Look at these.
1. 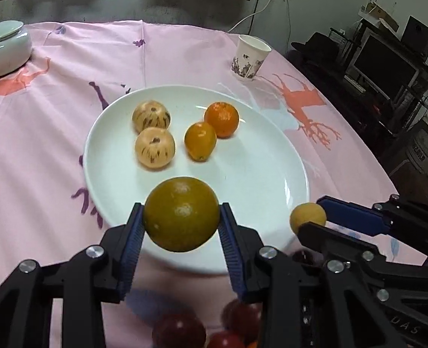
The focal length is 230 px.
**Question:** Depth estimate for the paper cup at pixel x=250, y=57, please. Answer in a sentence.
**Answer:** It's roughly 0.406m from the lens.

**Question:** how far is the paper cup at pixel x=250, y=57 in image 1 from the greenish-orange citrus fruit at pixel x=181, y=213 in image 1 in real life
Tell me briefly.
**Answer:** Straight line: 0.397m.

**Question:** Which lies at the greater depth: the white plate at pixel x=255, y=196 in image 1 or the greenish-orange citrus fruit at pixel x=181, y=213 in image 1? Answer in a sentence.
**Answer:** My answer is the white plate.

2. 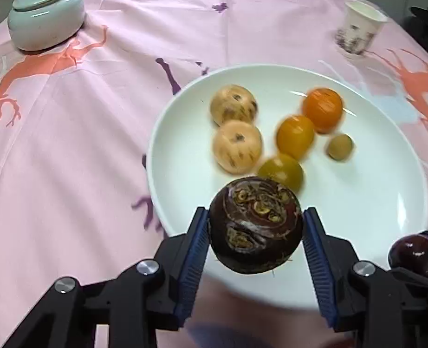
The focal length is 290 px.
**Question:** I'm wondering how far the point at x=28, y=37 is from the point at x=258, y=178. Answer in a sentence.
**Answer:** My estimate is 0.419m.

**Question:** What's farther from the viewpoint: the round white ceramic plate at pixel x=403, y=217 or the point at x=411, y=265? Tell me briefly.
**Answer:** the round white ceramic plate at pixel x=403, y=217

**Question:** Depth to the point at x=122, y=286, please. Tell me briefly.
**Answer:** Maybe 0.074m.

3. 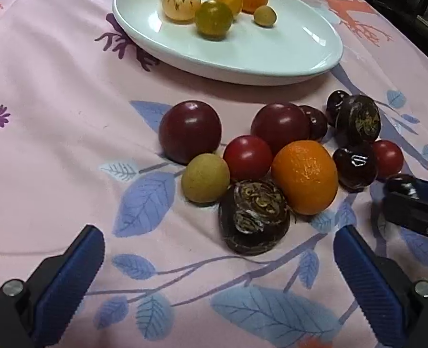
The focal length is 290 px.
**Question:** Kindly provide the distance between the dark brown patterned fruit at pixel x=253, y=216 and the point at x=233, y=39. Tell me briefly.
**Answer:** Best guess: 0.213m.

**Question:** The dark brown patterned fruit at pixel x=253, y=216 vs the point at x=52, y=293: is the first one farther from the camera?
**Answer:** Yes

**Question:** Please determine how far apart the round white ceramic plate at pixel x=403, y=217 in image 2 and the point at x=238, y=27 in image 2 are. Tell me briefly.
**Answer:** Best guess: 0.364m.

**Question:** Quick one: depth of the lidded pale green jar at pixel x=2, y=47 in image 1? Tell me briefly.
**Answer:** About 0.223m from the camera.

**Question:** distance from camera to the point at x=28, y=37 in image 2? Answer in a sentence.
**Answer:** It's roughly 0.328m from the lens.

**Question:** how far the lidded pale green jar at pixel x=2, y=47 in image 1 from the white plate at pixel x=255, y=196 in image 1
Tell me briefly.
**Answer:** 0.471m

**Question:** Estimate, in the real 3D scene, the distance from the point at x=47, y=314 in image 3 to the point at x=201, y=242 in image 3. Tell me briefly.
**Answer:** approx 0.098m

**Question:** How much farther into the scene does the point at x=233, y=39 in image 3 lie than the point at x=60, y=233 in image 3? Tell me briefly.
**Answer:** Roughly 0.145m.

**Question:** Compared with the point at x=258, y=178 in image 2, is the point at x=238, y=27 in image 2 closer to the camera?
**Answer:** No

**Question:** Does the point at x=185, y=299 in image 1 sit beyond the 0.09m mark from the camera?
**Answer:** Yes

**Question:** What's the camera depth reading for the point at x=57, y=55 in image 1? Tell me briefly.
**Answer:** Roughly 0.326m from the viewpoint.

